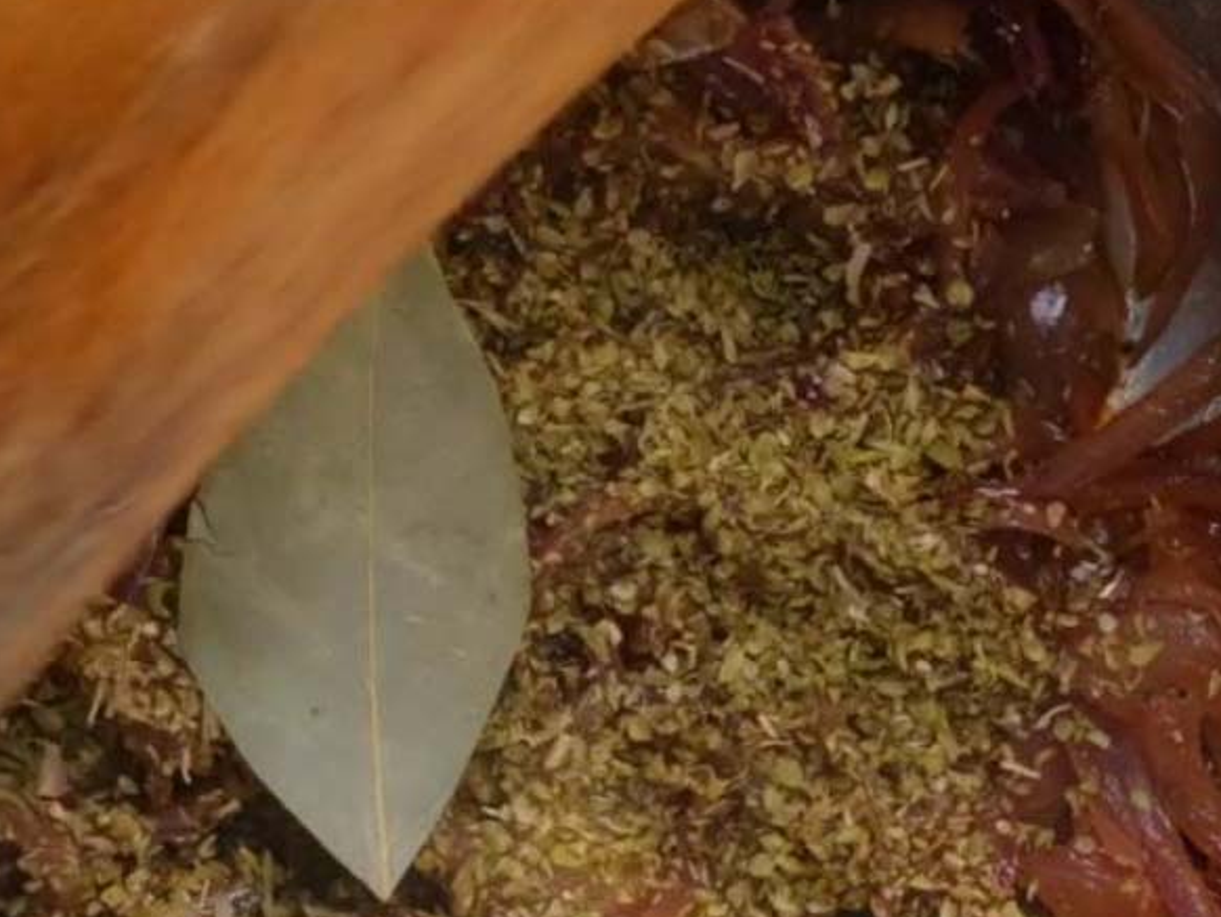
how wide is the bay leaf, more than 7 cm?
No.
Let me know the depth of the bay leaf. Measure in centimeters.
56.1
